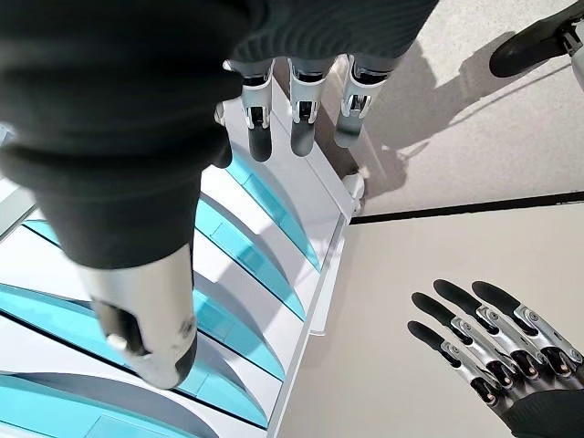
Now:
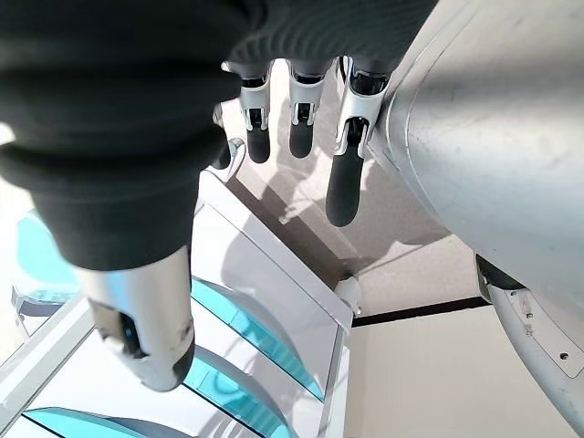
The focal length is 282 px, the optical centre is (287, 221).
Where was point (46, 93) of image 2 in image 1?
on the gripper
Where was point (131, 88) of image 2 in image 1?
on the gripper
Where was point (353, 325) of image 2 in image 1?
[351, 221]
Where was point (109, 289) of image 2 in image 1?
on the gripper
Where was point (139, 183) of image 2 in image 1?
on the gripper
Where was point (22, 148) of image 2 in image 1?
on the gripper
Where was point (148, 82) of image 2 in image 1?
on the gripper
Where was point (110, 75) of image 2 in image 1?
on the gripper
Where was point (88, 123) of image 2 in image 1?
on the gripper
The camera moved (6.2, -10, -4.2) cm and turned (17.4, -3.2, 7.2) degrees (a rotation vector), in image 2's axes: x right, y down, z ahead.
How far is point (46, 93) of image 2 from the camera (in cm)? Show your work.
Same point in image 1: it moves with the camera, so can't triangulate
Depth ≈ 3.9 cm
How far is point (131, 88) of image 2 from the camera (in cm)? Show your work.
Same point in image 1: it moves with the camera, so can't triangulate
Depth ≈ 4.2 cm
